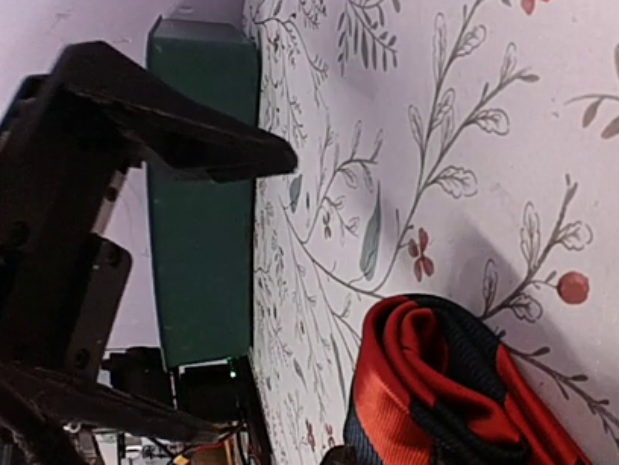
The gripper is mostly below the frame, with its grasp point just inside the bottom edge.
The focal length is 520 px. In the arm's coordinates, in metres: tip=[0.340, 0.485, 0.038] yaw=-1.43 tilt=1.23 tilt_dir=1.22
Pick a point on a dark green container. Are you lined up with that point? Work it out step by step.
Dark green container: at (202, 222)
Going straight down, the gripper lands at: (498, 435)
Error right in the picture: about -0.325 m
Error up in the picture: about 0.042 m
Picture right, in the arm's axes = (cos(yaw), sin(yaw)) = (cos(-1.43), sin(-1.43)) = (0.140, -0.990)
Picture up, in the arm's axes = (-sin(yaw), cos(yaw)) = (0.990, 0.140)
Move = error right * picture right + error up * picture up = -0.325 * (0.140, -0.990) + 0.042 * (0.990, 0.140) = (-0.004, 0.328) m
New position = tip + move = (0.340, 0.485) + (-0.004, 0.328) = (0.336, 0.813) m
Distance to move = sqrt((-0.004)^2 + 0.328^2) = 0.328 m
Lined up (within 0.02 m)? 0.328 >= 0.02, so no
